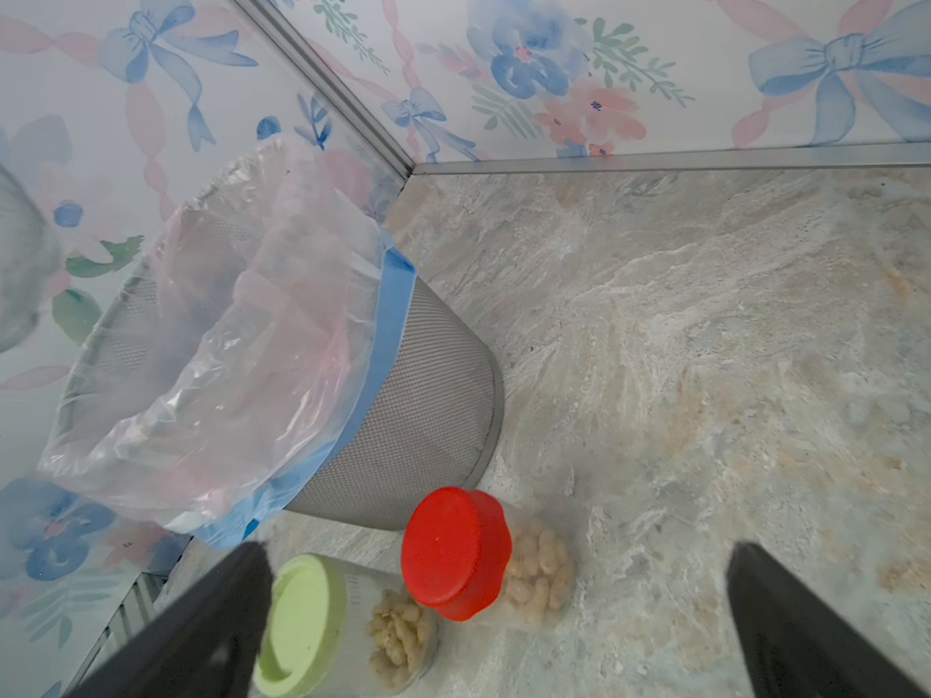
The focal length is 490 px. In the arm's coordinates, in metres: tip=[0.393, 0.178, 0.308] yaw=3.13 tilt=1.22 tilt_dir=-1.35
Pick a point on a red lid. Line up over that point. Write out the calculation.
Red lid: at (454, 552)
Where the gripper would land: (765, 673)
Error right in the picture: about -0.142 m
Error up in the picture: about 0.052 m
Picture right, in the arm's axes = (cos(yaw), sin(yaw)) = (cos(3.13), sin(3.13)) = (-1.000, 0.012)
Picture up, in the arm's axes = (-sin(yaw), cos(yaw)) = (-0.012, -1.000)
Move = error right * picture right + error up * picture up = -0.142 * (-1.000, 0.012) + 0.052 * (-0.012, -1.000) = (0.141, -0.054) m
Target = tip + move = (0.393, 0.178) + (0.141, -0.054) = (0.534, 0.124) m
Distance to move = sqrt(0.141^2 + (-0.054)^2) = 0.151 m
Lined up before moving (within 0.02 m)? 0.151 >= 0.02, so no
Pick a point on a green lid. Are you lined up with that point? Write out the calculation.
Green lid: at (300, 622)
Where the gripper would land: (765, 673)
Error right in the picture: about -0.267 m
Error up in the picture: about 0.025 m
Picture right, in the arm's axes = (cos(yaw), sin(yaw)) = (cos(3.13), sin(3.13)) = (-1.000, 0.012)
Picture up, in the arm's axes = (-sin(yaw), cos(yaw)) = (-0.012, -1.000)
Move = error right * picture right + error up * picture up = -0.267 * (-1.000, 0.012) + 0.025 * (-0.012, -1.000) = (0.267, -0.028) m
Target = tip + move = (0.393, 0.178) + (0.267, -0.028) = (0.660, 0.150) m
Distance to move = sqrt(0.267^2 + (-0.028)^2) = 0.268 m
Lined up (within 0.02 m)? 0.268 >= 0.02, so no
